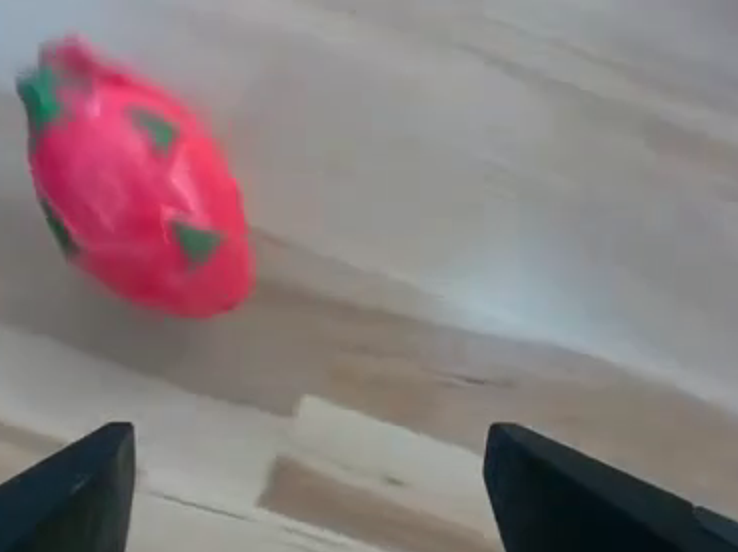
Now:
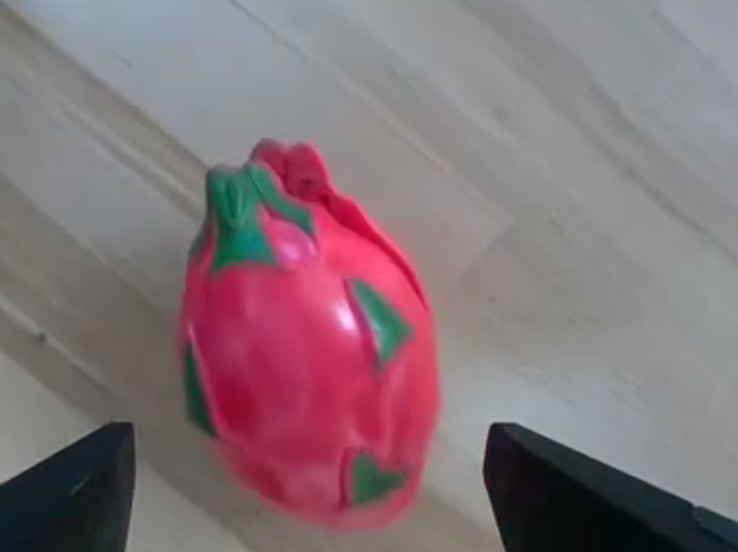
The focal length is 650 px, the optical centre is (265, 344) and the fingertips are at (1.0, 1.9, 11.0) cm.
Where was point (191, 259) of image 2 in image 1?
[27, 144]
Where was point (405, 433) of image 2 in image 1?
[212, 204]
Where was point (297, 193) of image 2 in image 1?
[78, 72]
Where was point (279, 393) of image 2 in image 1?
[104, 195]
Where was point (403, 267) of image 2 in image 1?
[170, 95]
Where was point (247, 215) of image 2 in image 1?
[45, 94]
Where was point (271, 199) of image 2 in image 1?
[59, 80]
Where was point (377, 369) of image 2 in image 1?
[161, 158]
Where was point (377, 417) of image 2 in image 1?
[176, 191]
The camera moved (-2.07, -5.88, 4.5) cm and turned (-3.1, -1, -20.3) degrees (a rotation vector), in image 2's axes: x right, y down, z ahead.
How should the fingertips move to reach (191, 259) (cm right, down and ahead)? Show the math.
Same point in image 1: (27, 144)
Lens distortion: small
With the camera's turn undone = (27, 144) rotated by (3.1, 1, 20.3) degrees = (126, 37)
Disparity in y = 37 - 259 = -222 px
Pixels from centre = 37 - 344 = -307 px
Depth = (focal length × move down - pixels from centre × move ahead) / disparity = (650 × (-5.88) - (-307) × 4.5) / (-222) = (-3822 - (-1381.5)) / (-222) = -2440.5 / (-222) = 11.0 cm
Right of the camera = (x - centre x) × depth / focal length = (191 - 265) × 11.0 / 650 = -1.3 cm
Down from the camera = (y - centre y) × depth / focal length = (259 - 344) × 11.0 / 650 = -1.4 cm
Offset = (right, down, depth) - fingertips = (-1.3, -1.4, 11.0) - (1.0, 1.9, 11.0) = (-2.3, -3.3, 0.0) cm
Between the fingers? no
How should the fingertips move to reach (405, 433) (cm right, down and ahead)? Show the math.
Same point in image 1: (212, 204)
Lens distortion: small
With the camera's turn undone = (212, 204) rotated by (3.1, 1, 20.3) degrees = (281, 160)
Disparity in y = 160 - 433 = -273 px
Pixels from centre = 160 - 344 = -184 px
Depth = (focal length × move down - pixels from centre × move ahead) / disparity = (650 × (-5.88) - (-184) × 4.5) / (-273) = (-3822 - (-828)) / (-273) = -2994 / (-273) = 11.0 cm
Right of the camera = (x - centre x) × depth / focal length = (405 - 265) × 11.0 / 650 = 2.4 cm
Down from the camera = (y - centre y) × depth / focal length = (433 - 344) × 11.0 / 650 = 1.5 cm
Offset = (right, down, depth) - fingertips = (2.4, 1.5, 11.0) - (1.0, 1.9, 11.0) = (1.4, -0.4, 0.0) cm
Between the fingers? yes
